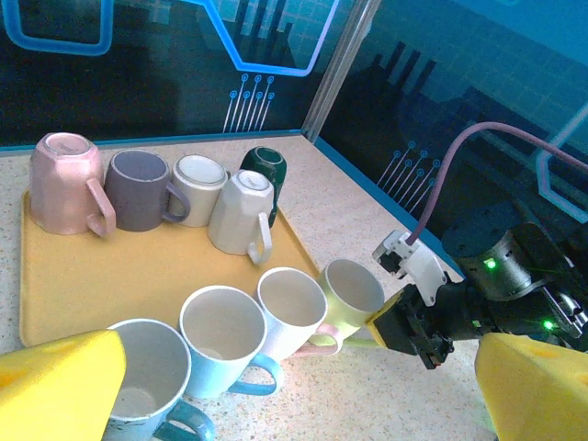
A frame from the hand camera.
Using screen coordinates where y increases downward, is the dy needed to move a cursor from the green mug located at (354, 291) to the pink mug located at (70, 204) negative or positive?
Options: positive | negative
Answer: negative
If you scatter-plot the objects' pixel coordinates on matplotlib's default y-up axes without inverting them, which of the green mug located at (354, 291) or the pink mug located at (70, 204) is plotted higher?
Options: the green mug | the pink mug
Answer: the green mug
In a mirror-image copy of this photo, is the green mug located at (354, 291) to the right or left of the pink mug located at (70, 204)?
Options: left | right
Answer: left
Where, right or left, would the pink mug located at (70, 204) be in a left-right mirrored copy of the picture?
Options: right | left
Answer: right
